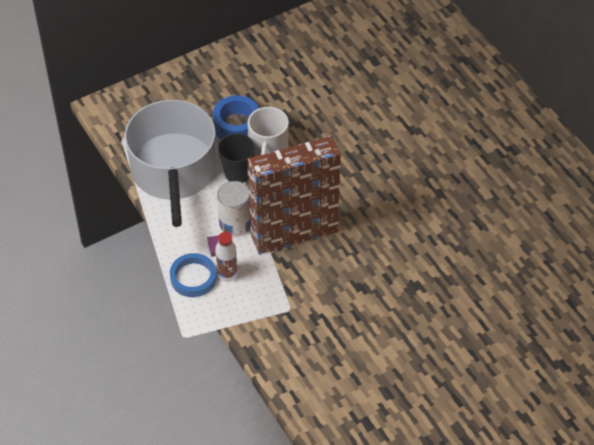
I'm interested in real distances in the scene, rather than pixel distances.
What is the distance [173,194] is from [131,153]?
0.525 ft

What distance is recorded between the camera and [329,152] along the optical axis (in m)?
3.048

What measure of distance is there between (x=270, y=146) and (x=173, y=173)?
244mm

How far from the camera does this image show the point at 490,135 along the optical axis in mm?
3432

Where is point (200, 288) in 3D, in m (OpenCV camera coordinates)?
(-0.206, 0.141, 3.148)

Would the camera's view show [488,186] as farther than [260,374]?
Yes

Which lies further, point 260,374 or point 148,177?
point 148,177

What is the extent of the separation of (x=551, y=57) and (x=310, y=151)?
68.5 cm

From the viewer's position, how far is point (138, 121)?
10.972 ft

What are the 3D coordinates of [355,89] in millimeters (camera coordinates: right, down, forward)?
(138, -317, 3518)

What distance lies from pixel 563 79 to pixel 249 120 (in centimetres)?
72.4

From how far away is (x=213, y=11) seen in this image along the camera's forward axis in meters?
3.663

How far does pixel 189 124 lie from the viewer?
3.396m

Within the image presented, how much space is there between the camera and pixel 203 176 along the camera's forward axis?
130.15 inches

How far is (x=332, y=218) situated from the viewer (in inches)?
126.62

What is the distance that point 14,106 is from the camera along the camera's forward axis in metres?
4.400

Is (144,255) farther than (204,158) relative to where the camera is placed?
Yes
